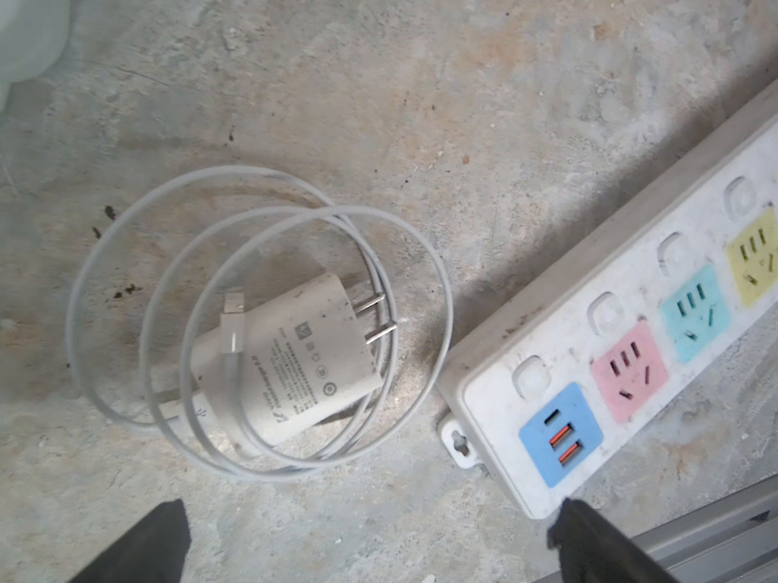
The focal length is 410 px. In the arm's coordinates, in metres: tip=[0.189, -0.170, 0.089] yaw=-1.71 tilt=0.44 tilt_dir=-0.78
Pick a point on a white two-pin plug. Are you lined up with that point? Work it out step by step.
White two-pin plug: at (290, 355)
Where the gripper would land: (325, 413)
Error right in the image ≈ -0.012 m
Error up in the image ≈ 0.022 m
Image right, in the arm's axes = (cos(yaw), sin(yaw)) = (cos(-1.71), sin(-1.71)) = (-0.139, -0.990)
Image up, in the arm's axes = (-sin(yaw), cos(yaw)) = (0.990, -0.139)
Move = error right × image right + error up × image up = -0.012 × (-0.139, -0.990) + 0.022 × (0.990, -0.139) = (0.023, 0.009) m
Target = tip + move = (0.189, -0.170) + (0.023, 0.009) = (0.212, -0.161) m
Length of the move = √(0.023² + 0.009²) = 0.025 m
Lined up (within 0.02 m)? 0.025 ≥ 0.02, so no
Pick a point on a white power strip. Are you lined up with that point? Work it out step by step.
White power strip: at (693, 305)
Where the gripper would land: (325, 413)
Error right in the image ≈ 0.171 m
Error up in the image ≈ 0.030 m
Image right, in the arm's axes = (cos(yaw), sin(yaw)) = (cos(-1.71), sin(-1.71)) = (-0.139, -0.990)
Image up, in the arm's axes = (-sin(yaw), cos(yaw)) = (0.990, -0.139)
Move = error right × image right + error up × image up = 0.171 × (-0.139, -0.990) + 0.030 × (0.990, -0.139) = (0.006, -0.173) m
Target = tip + move = (0.189, -0.170) + (0.006, -0.173) = (0.195, -0.343) m
Length of the move = √(0.006² + (-0.173)²) = 0.173 m
Lined up (within 0.02 m)? 0.173 ≥ 0.02, so no
